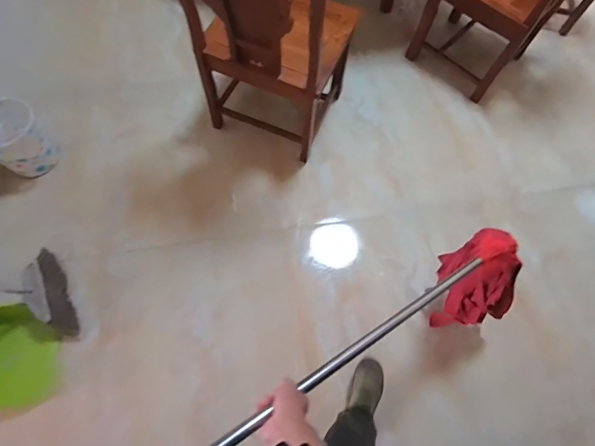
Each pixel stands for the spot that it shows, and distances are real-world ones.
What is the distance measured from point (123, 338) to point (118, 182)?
592mm

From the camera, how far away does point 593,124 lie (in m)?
1.91

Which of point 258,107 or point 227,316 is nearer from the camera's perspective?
point 227,316

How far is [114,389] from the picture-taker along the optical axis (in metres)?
1.21

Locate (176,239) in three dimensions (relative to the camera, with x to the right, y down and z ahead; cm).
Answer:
(-46.6, 5.7, 147.1)

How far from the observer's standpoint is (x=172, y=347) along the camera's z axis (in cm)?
129.2

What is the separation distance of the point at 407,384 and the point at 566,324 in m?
0.64

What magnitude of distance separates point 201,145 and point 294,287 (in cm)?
71.8

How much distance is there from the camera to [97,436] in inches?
44.97

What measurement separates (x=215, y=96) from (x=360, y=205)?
740mm

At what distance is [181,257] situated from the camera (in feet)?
4.74

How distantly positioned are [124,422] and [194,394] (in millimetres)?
207

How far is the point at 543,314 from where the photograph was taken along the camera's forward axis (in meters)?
1.41

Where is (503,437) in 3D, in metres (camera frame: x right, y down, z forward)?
(0.683, 0.702, 1.305)

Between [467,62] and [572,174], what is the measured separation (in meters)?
0.74

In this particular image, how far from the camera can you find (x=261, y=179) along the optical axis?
153.5 cm

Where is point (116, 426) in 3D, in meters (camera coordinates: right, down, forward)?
(-0.523, 0.583, 1.155)

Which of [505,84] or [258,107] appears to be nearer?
[258,107]

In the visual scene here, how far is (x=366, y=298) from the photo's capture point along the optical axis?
53.99 inches

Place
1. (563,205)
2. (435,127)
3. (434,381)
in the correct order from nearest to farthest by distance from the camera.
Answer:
(434,381) < (563,205) < (435,127)

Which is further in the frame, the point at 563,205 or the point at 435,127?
the point at 435,127

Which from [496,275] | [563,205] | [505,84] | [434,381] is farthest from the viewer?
[505,84]

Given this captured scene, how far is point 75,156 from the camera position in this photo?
1480mm
